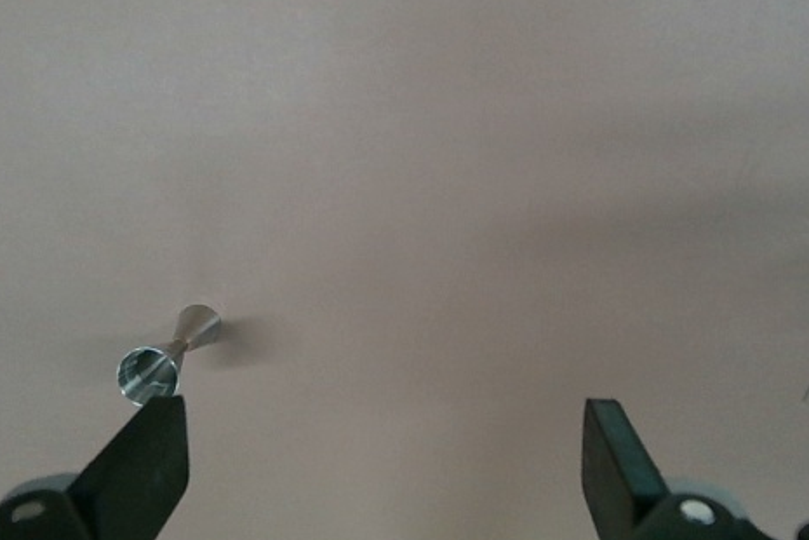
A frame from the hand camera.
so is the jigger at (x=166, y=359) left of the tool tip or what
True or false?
True
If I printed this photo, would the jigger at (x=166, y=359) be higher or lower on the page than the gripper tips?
Higher
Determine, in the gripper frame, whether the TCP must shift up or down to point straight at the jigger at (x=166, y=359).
Down
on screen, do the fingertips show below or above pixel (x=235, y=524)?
Above
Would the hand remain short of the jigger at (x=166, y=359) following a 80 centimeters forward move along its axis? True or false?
False
